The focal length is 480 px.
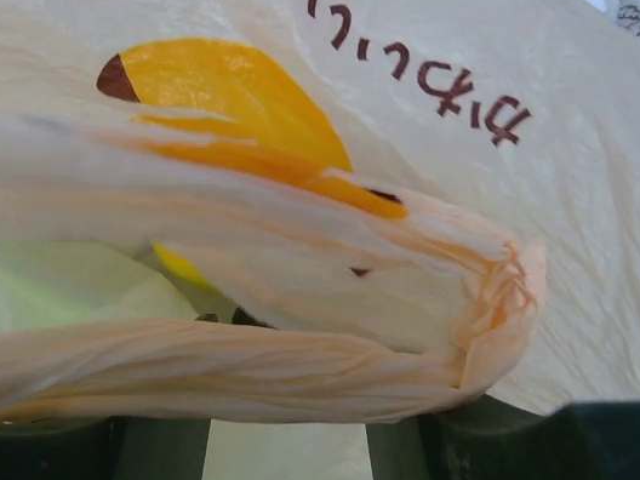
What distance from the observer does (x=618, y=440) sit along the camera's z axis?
0.106ft

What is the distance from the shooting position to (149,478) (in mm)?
80

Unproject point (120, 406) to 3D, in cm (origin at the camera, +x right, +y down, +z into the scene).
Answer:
(-3.3, 2.8, 7.6)

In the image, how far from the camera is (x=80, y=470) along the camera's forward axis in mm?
56

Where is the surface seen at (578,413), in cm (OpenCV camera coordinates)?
(1.9, 1.3, 3.4)

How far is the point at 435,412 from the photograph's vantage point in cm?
7.3

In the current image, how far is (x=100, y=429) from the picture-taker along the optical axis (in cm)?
6.3

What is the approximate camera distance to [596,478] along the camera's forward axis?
3.3cm

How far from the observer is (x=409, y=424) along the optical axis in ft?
0.251

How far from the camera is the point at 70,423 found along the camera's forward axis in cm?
6.6

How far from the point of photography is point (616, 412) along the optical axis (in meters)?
0.034
